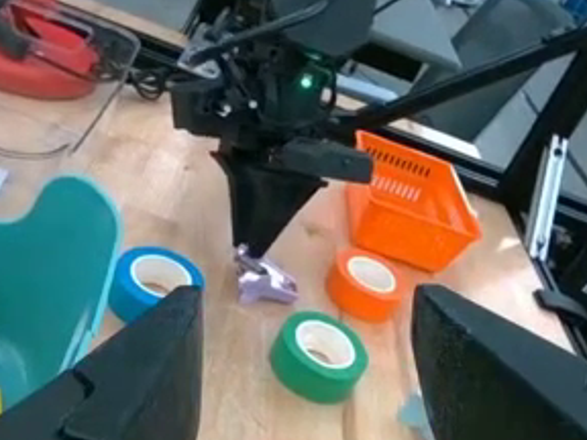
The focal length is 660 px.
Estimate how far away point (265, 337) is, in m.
0.466
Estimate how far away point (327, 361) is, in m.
0.433
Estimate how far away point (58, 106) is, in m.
0.639
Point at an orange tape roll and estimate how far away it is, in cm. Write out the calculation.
Position in the image: (363, 286)
Edges: (330, 269), (397, 303)
Span in the image = sqrt((397 - 330)**2 + (303 - 269)**2) = 75 px
Real span ~ 5.9 cm
Distance from the camera = focal length * real span / span in the image = 660 * 5.9 / 75 = 51.9 cm
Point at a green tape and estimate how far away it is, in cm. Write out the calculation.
Position in the image: (316, 351)
Edges: (278, 338), (359, 378)
Span in the image = sqrt((359 - 278)**2 + (378 - 338)**2) = 90 px
Real span ~ 5.8 cm
Distance from the camera = focal length * real span / span in the image = 660 * 5.8 / 90 = 42.5 cm
